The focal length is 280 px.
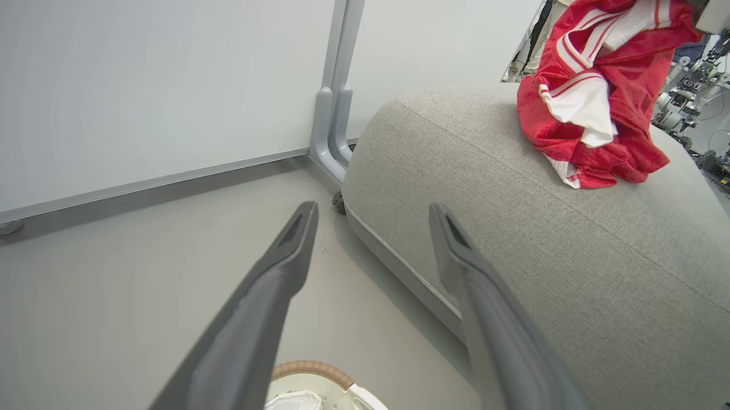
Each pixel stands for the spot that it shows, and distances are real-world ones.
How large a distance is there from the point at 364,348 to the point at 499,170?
33.9cm

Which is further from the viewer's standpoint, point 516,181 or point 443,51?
point 443,51

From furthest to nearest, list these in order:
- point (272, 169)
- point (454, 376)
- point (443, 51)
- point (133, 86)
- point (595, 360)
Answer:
1. point (443, 51)
2. point (272, 169)
3. point (454, 376)
4. point (133, 86)
5. point (595, 360)

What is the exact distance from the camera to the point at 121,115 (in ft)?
1.317

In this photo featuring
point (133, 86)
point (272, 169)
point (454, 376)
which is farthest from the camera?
point (272, 169)

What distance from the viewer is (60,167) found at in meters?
0.383

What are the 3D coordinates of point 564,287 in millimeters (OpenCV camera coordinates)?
(217, 100, 296)

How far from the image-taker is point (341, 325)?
1.512 feet

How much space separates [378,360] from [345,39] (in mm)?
626

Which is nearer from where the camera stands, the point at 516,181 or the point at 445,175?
the point at 516,181

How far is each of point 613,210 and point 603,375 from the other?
7.11 inches

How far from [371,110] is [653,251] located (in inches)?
26.48

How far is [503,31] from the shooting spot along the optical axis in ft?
3.294

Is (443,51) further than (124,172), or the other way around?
(443,51)

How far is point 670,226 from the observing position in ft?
0.925

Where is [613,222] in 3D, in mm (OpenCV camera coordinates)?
(263, 29, 286)

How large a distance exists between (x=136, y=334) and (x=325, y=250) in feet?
1.056

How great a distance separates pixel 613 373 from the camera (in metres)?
0.279

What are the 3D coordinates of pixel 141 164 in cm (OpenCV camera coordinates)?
(-38.2, -5.2, 46.2)

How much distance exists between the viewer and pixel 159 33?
1.233 feet

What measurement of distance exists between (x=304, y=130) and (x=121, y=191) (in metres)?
0.371

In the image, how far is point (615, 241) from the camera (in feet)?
0.910

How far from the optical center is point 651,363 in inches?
10.16
